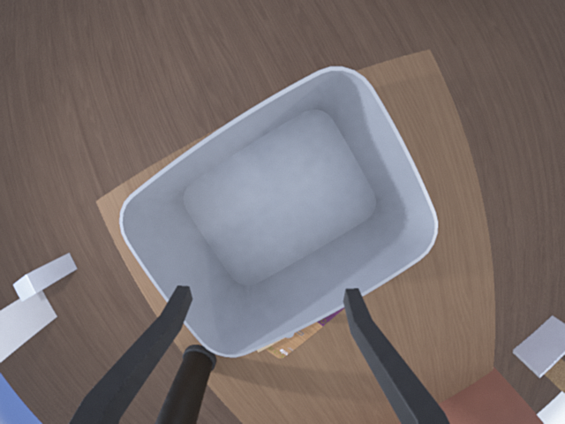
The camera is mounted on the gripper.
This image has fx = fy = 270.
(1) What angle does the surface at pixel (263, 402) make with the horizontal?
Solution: 0°.
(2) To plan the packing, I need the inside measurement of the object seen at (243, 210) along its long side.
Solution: 35.4 centimetres.
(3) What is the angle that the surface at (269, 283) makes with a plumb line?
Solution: 0°.
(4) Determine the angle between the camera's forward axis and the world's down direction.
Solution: 10°.
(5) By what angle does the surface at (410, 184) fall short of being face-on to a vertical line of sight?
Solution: 90°.
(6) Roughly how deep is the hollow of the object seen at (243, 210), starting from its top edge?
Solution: 23.4 centimetres.
